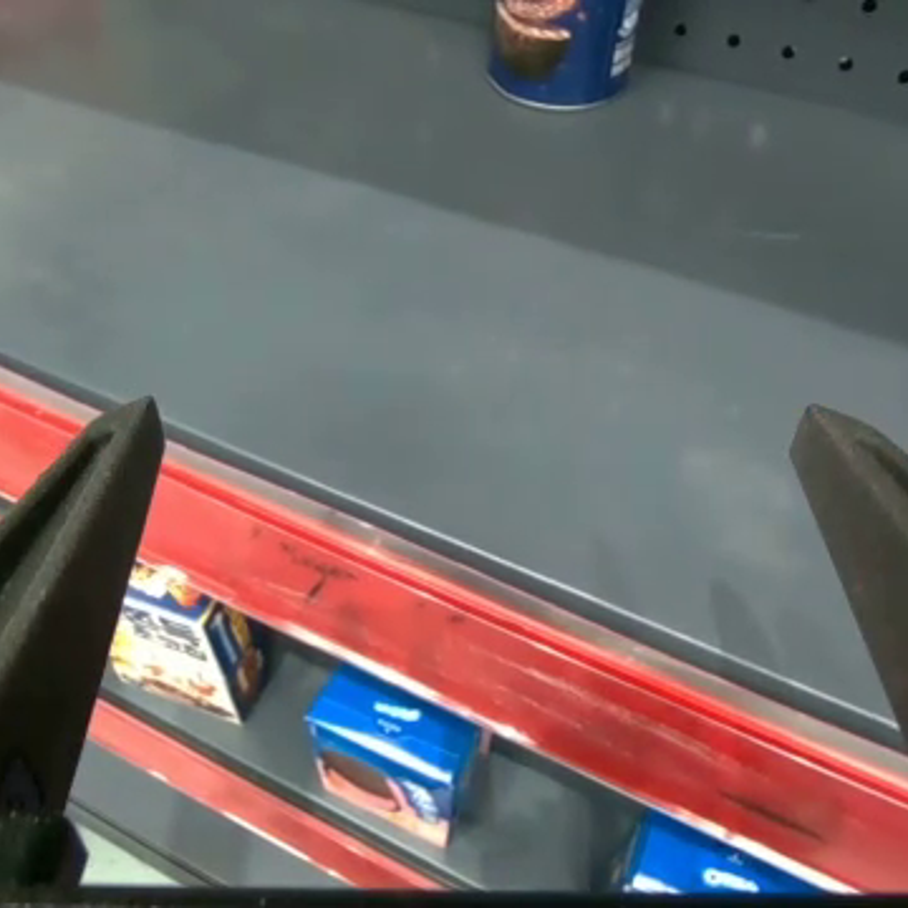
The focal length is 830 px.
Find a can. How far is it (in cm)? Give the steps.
Pixel: (566, 39)
Opposite edges: (493, 55), (631, 55)
Size in the image = 631 - 493 = 138 px
Real size ≈ 6.4 cm
Distance from the camera = focal length * real size / size in the image = 830 * 6.4 / 138 = 38.5 cm
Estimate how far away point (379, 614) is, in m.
0.252
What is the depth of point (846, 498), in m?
0.108
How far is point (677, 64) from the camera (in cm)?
39.8
